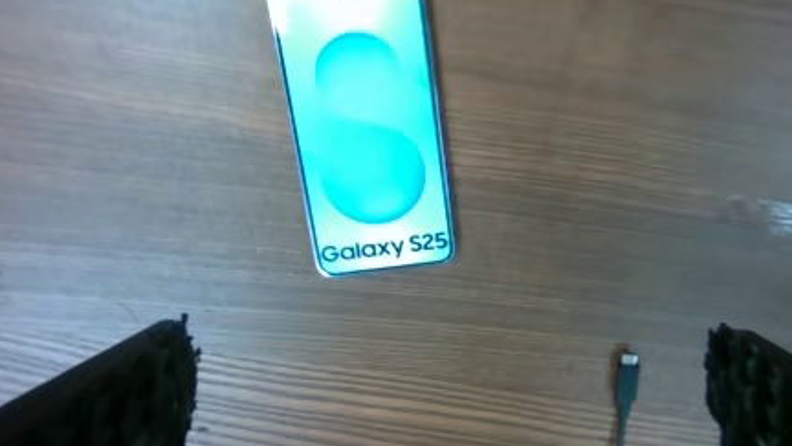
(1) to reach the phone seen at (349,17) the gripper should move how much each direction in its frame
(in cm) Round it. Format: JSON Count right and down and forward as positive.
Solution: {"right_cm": -5, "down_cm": 0, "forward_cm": 20}
